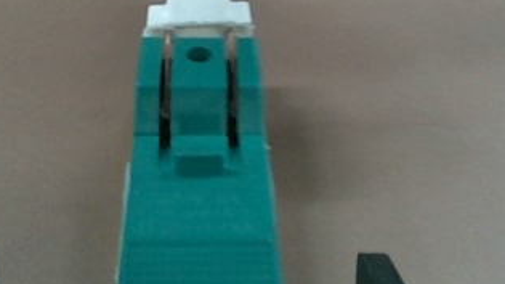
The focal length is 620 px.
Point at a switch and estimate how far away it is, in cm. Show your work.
Location: (196, 207)
Opposite edges: (125, 188), (273, 188)
Size in pixels = 273 - 125 = 148 px
Actual size ≈ 4.4 cm
Depth = focal length * actual size / size in pixels = 620 * 4.4 / 148 = 18.4 cm
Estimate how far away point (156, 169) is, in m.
0.189
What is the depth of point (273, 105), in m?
0.261
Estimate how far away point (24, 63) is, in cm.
28.1
